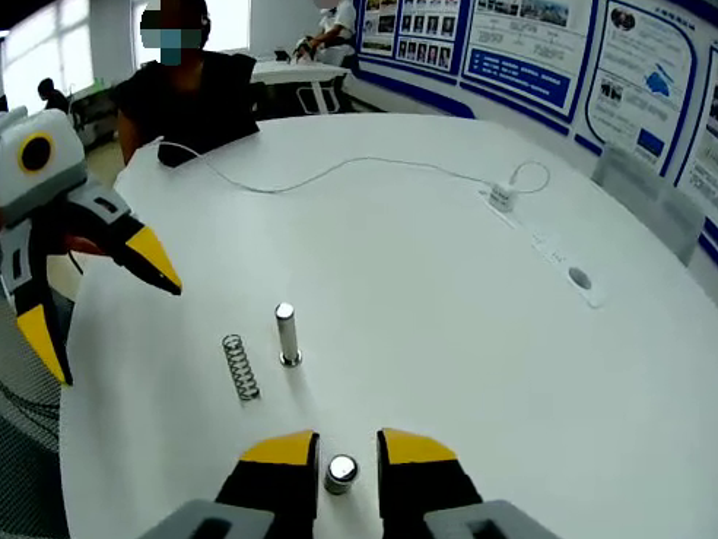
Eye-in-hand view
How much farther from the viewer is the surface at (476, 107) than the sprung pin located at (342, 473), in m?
2.231
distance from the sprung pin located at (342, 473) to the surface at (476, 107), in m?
2.920
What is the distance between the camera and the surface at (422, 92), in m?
2.928
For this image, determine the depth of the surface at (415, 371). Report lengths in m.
0.226
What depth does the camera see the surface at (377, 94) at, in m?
3.731
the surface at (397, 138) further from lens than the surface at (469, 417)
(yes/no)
yes
